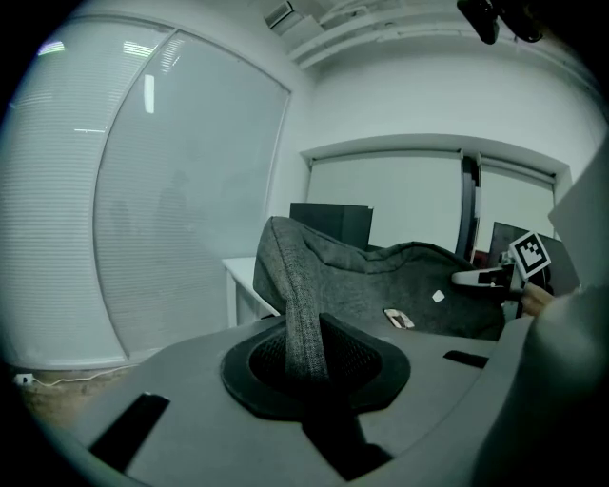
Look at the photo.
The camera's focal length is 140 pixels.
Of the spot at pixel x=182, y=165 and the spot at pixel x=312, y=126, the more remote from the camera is the spot at pixel x=312, y=126.
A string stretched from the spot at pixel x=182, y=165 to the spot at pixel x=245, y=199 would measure 47 cm.
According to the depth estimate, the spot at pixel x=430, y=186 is 72 cm from the camera.
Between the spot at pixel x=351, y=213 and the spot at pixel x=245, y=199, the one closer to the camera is the spot at pixel x=351, y=213.
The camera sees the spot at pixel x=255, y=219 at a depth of 107 cm.
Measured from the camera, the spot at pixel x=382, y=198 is 93 cm away.
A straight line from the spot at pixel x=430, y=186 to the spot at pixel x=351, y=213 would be 60 cm long.
